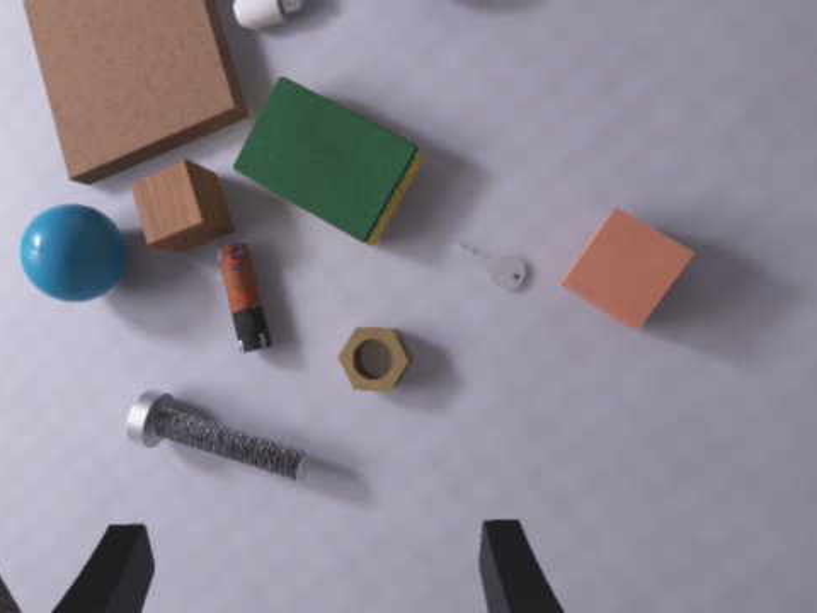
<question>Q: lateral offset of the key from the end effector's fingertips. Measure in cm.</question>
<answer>right 9.4</answer>
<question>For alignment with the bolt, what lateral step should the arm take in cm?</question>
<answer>left 8.9</answer>
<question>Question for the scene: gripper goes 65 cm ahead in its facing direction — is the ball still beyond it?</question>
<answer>nope</answer>
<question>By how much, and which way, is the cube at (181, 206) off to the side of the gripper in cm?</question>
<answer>left 10.1</answer>
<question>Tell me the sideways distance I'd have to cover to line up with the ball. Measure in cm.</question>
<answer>left 16.9</answer>
